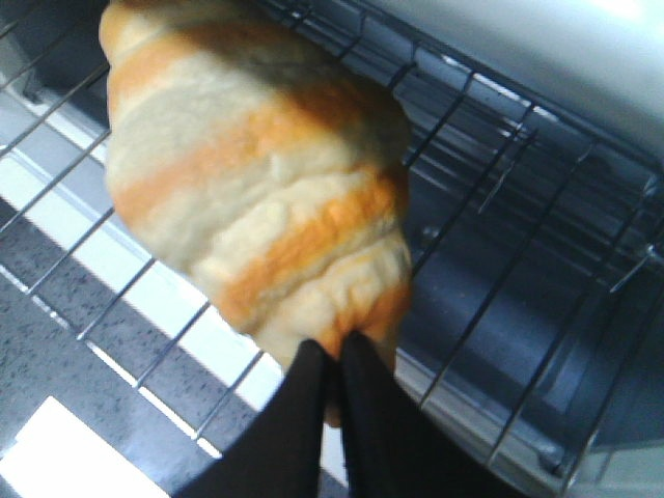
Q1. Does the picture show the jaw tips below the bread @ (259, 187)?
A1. Yes.

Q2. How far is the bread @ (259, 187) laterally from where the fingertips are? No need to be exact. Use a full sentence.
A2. For the fingers to line up with the bread @ (259, 187), the hand should shift 2 cm left.

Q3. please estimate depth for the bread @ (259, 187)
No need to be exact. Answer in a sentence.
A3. The camera's distance to the bread @ (259, 187) comes out to 12 cm.

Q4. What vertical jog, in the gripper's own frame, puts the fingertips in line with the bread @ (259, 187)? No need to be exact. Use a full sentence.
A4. In the wrist camera image, the vertical offset of the bread @ (259, 187) from the gripper's pointing line is 4 cm up.

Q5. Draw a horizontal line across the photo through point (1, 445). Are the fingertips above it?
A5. Yes.

